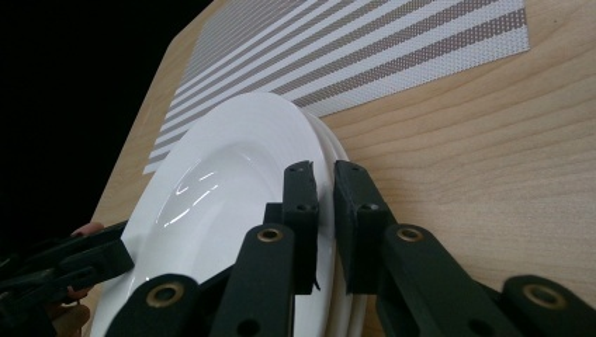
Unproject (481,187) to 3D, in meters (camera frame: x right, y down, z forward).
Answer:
(0.077, 0.008, 0.127)

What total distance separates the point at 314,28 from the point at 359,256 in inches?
9.56

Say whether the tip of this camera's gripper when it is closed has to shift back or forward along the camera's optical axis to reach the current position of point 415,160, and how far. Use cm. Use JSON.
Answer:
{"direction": "forward", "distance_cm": 4.0}

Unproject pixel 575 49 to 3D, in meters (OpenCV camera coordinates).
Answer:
(0.112, -0.048, 0.123)

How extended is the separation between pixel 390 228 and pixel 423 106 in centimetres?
11.1

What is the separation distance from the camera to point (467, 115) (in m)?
0.143

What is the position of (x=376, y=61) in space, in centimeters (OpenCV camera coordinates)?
(5.1, -7.0, 20.0)

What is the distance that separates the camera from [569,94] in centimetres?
11.8

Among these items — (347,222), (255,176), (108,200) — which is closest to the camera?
(347,222)

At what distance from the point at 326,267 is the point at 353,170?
3.0cm

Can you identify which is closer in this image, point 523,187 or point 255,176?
point 523,187

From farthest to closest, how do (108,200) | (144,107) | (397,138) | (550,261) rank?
(144,107) > (108,200) > (397,138) > (550,261)

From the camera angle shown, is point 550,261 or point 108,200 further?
point 108,200

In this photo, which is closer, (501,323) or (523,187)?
(501,323)

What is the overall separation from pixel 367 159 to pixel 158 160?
337 mm

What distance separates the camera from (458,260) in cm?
12.3

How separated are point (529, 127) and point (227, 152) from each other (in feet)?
0.535

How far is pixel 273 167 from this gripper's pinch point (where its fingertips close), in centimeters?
6.7

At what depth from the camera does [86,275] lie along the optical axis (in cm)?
20.4

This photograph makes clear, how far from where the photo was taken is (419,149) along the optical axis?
15.3 cm

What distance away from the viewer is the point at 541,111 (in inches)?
4.82

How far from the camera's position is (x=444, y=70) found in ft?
0.526

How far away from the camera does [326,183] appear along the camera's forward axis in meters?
0.101

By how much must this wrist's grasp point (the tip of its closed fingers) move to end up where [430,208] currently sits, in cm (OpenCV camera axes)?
(5.2, 1.2, 2.6)

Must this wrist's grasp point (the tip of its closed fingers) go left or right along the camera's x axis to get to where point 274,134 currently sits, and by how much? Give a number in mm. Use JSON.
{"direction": "left", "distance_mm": 21}

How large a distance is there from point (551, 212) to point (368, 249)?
80 millimetres

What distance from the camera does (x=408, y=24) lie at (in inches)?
7.56
